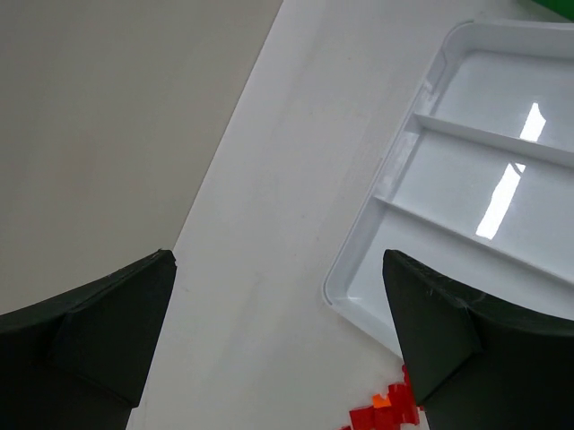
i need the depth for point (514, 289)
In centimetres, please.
26.3 centimetres.

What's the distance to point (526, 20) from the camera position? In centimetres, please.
30.2 centimetres.

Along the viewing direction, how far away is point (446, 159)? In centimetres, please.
31.1 centimetres.

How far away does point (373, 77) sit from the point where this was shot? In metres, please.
0.384 metres.

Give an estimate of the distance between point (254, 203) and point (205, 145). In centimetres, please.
12.5 centimetres.

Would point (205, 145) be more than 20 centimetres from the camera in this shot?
Yes.

